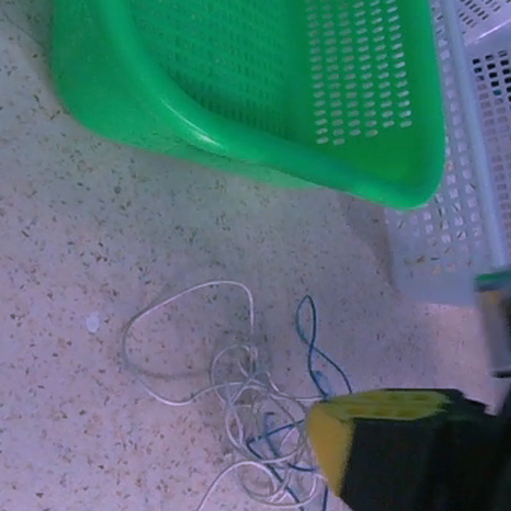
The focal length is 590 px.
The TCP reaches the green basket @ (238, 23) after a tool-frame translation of 1cm left, 1cm up and 36cm forward.
